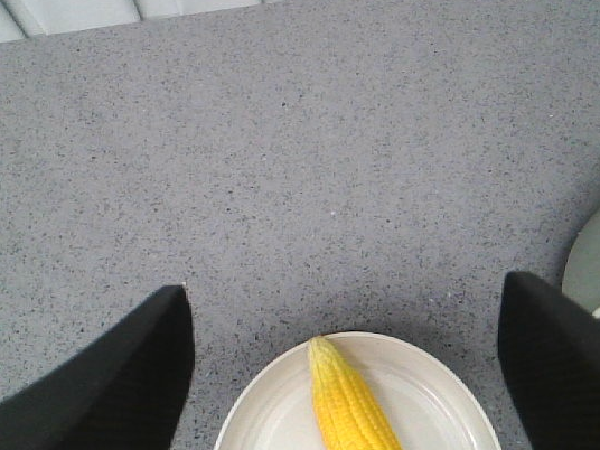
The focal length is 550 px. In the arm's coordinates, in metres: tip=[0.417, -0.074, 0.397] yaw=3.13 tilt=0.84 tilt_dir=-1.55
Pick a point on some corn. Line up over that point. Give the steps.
Corn: at (359, 439)
Going straight down, the gripper lands at: (346, 406)
Error right in the image ≈ 0.009 m
Error up in the image ≈ -0.020 m
Image right, in the arm's axes = (cos(yaw), sin(yaw)) = (cos(3.13), sin(3.13)) = (-1.000, 0.012)
Image up, in the arm's axes = (-sin(yaw), cos(yaw)) = (-0.012, -1.000)
Move = error right × image right + error up × image up = 0.009 × (-1.000, 0.012) + (-0.020) × (-0.012, -1.000) = (-0.009, 0.020) m
New position = tip + move = (0.417, -0.074) + (-0.009, 0.020) = (0.408, -0.054) m
Length of the move = √((-0.009)² + 0.020²) = 0.022 m
Lined up before moving (within 0.02 m)? 0.022 ≥ 0.02, so no
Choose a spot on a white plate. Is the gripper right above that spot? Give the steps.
White plate: at (441, 425)
Going straight down, the gripper lands at: (346, 406)
Error right in the image ≈ 0.068 m
Error up in the image ≈ -0.010 m
Image right, in the arm's axes = (cos(yaw), sin(yaw)) = (cos(3.13), sin(3.13)) = (-1.000, 0.012)
Image up, in the arm's axes = (-sin(yaw), cos(yaw)) = (-0.012, -1.000)
Move = error right × image right + error up × image up = 0.068 × (-1.000, 0.012) + (-0.010) × (-0.012, -1.000) = (-0.068, 0.011) m
New position = tip + move = (0.417, -0.074) + (-0.068, 0.011) = (0.349, -0.063) m
Length of the move = √((-0.068)² + 0.011²) = 0.069 m
Lined up (within 0.02 m)? 0.069 ≥ 0.02, so no
